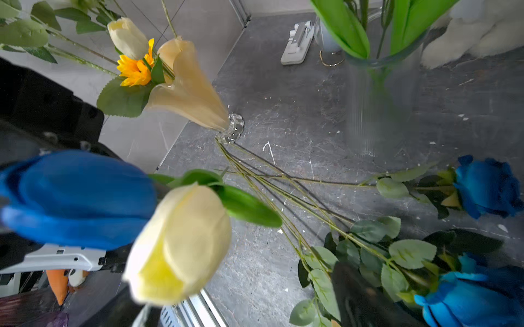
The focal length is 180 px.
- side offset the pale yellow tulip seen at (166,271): 0.025 metres to the left
